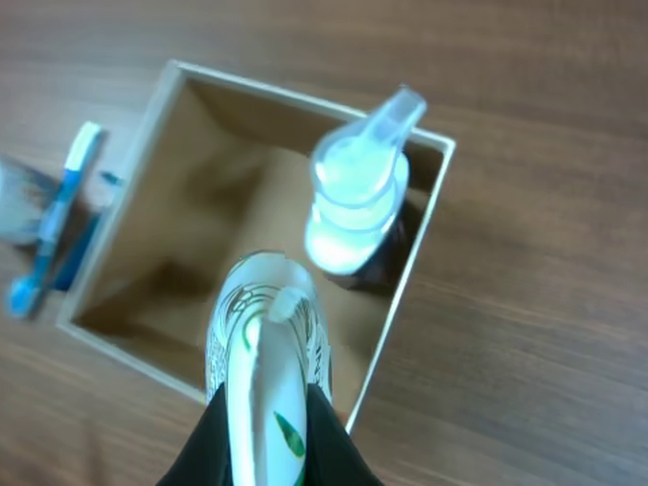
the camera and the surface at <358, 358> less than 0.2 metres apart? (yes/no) no
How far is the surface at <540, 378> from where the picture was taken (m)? Roughly 0.319 metres from the viewpoint.
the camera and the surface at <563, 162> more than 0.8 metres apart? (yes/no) no
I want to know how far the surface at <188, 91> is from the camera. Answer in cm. Roughly 28.9 centimetres from the viewpoint.
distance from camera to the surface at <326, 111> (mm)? It's 269 millimetres away.
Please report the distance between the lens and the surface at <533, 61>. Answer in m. Maybe 0.359 metres.
